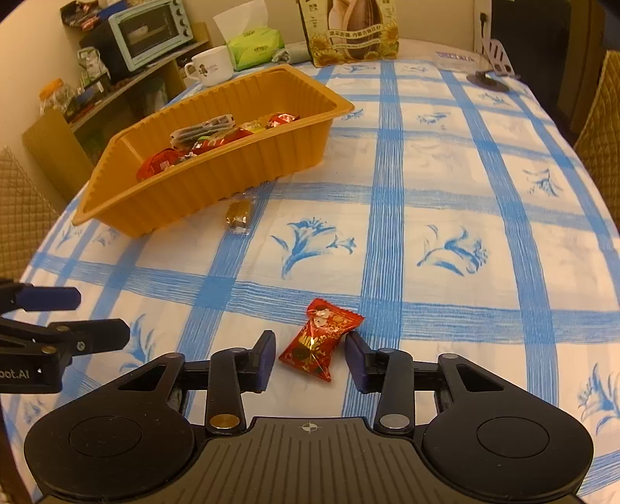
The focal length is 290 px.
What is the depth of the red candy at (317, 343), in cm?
17.2
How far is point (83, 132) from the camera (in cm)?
88.8
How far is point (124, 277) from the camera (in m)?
0.235
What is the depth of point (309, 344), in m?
0.161
